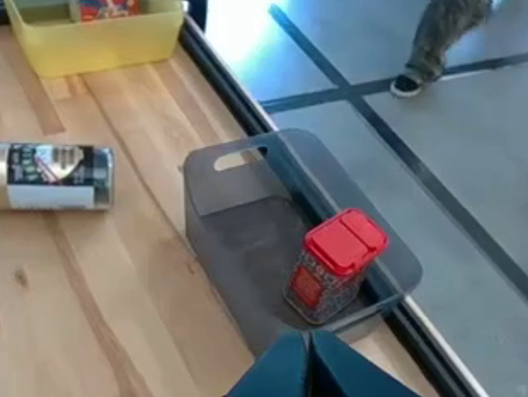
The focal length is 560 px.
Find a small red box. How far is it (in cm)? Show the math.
Location: (344, 244)
Endpoints: (300, 312), (364, 213)
Apparent size = √((364 − 300)² + (312 − 213)²) = 118 px
Real size ≈ 10.0 cm
Depth = focal length × real size ÷ apparent size = 560 × 10.0 ÷ 118 = 47.5 cm
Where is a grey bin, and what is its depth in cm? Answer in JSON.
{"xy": [258, 201], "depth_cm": 57.4}
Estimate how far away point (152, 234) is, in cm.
52.1
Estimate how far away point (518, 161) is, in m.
2.148
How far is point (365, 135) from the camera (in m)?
2.060
